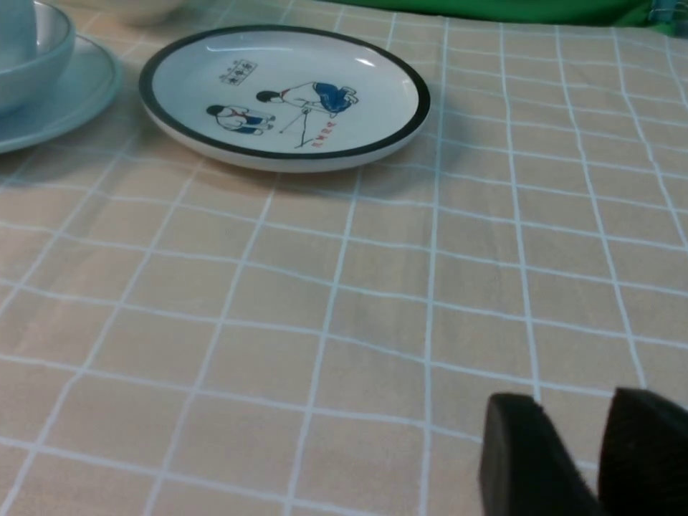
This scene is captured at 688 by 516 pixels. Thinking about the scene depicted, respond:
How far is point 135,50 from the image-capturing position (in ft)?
1.67

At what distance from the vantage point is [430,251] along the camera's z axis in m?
0.36

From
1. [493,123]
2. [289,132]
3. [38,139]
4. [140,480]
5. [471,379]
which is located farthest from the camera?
[493,123]

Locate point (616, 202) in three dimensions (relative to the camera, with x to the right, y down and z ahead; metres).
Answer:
(0.172, -0.035, 0.416)

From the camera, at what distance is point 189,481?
0.795 ft

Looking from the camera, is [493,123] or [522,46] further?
[522,46]

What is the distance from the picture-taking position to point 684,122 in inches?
19.99

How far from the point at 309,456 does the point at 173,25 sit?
42.2 centimetres

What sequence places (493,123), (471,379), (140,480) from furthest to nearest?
(493,123) → (471,379) → (140,480)

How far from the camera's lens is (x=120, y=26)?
53.5 cm

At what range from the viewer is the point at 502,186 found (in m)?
0.41

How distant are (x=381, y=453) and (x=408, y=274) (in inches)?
4.33

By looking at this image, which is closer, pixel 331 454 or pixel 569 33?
pixel 331 454

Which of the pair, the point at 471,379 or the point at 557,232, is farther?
the point at 557,232

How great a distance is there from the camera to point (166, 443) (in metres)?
0.25

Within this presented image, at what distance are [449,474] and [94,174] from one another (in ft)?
0.86

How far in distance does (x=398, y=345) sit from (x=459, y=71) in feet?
1.01

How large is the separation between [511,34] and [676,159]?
8.28 inches

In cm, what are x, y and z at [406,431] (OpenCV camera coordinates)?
(2.6, 7.2, 26.9)

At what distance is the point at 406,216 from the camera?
38.2cm

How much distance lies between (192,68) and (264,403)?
0.29 meters

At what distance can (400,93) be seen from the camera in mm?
467

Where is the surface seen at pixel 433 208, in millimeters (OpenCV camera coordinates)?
(54, -29, 390)
